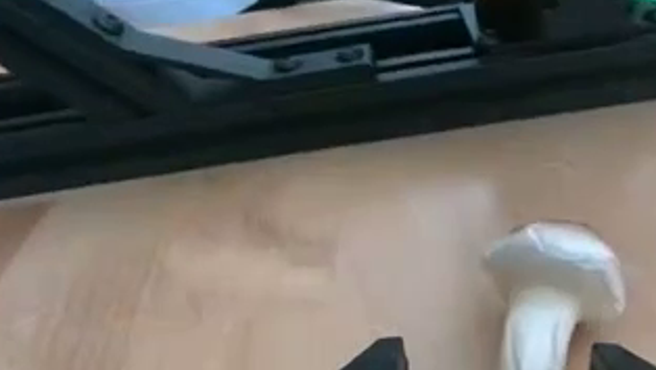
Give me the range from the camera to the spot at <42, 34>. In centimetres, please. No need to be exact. 22 centimetres.
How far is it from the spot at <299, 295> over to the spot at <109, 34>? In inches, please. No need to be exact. 4 inches.
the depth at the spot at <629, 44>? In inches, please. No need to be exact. 8 inches.
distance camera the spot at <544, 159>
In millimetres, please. 189 millimetres.
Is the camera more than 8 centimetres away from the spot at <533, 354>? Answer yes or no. Yes.
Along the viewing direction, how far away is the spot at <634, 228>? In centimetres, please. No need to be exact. 15 centimetres.
